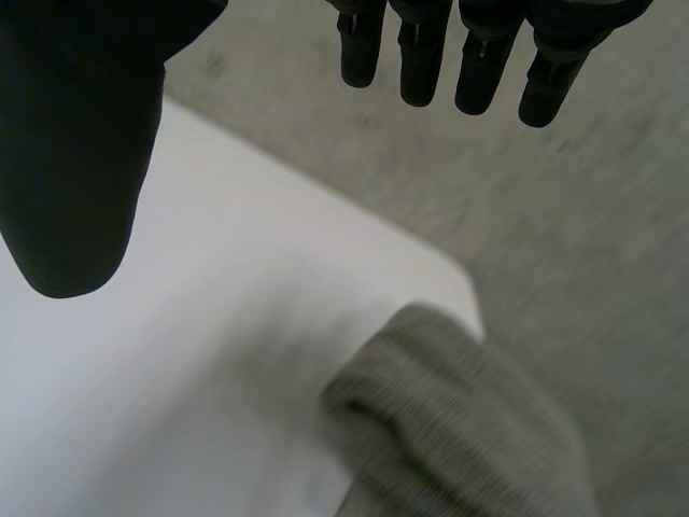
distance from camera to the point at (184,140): 50.0 centimeters
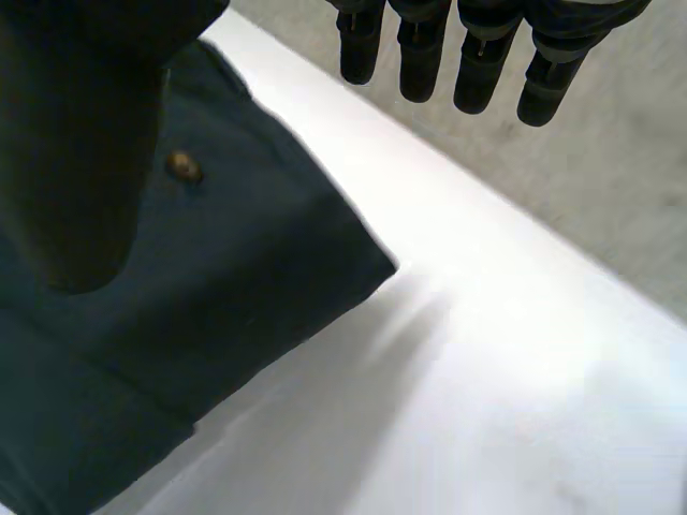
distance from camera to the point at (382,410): 22.1 centimeters
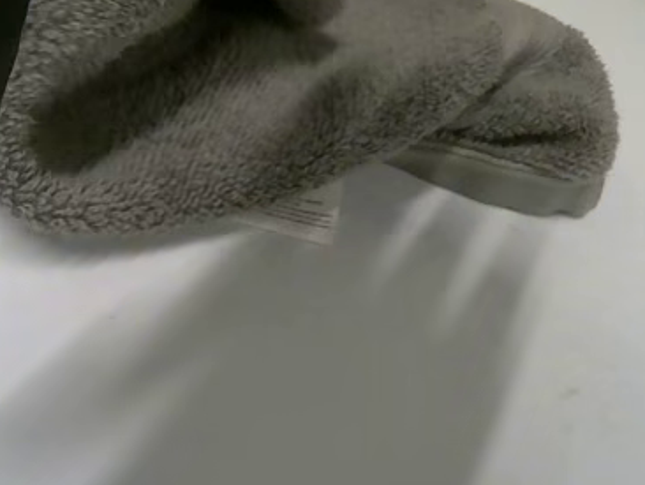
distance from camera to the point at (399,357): 20.4 centimeters
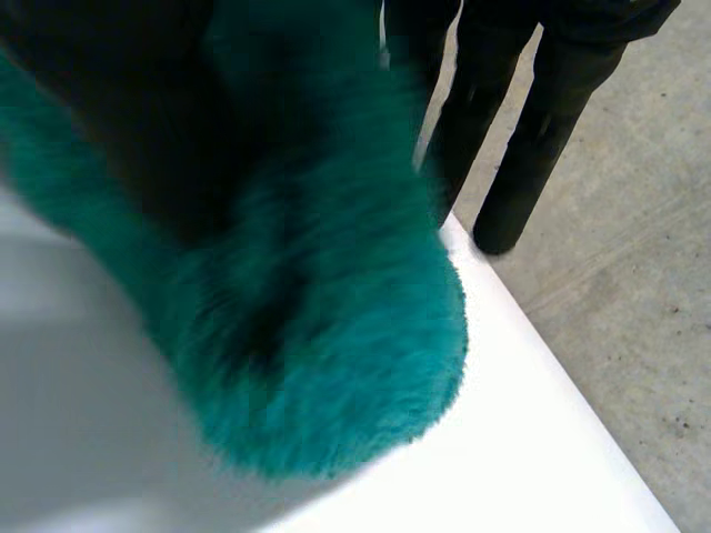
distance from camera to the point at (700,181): 54.3 centimeters
